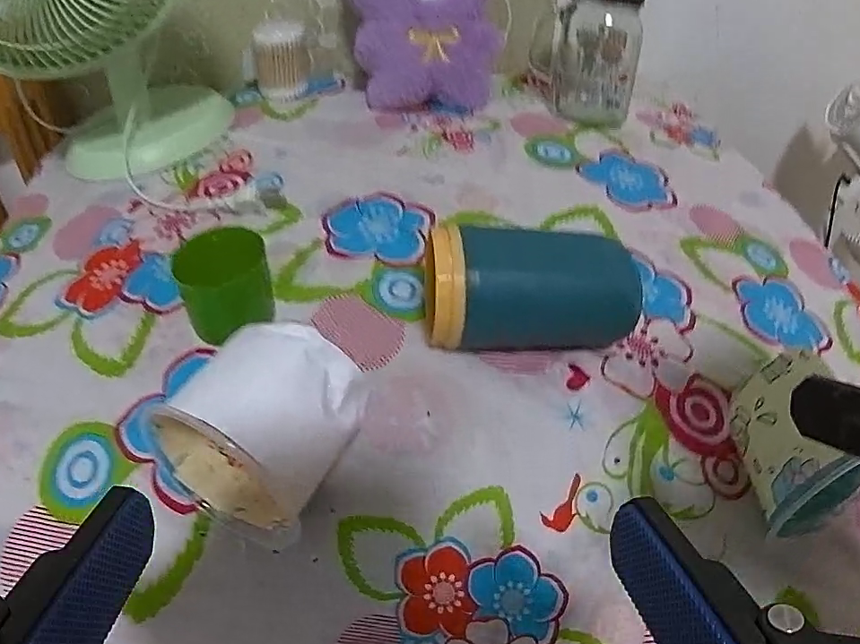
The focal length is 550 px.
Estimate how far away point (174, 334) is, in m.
0.304
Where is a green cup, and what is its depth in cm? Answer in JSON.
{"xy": [221, 270], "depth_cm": 29.6}
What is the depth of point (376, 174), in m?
0.413
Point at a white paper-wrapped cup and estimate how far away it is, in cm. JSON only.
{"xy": [265, 419], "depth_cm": 18.8}
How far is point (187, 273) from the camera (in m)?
0.285
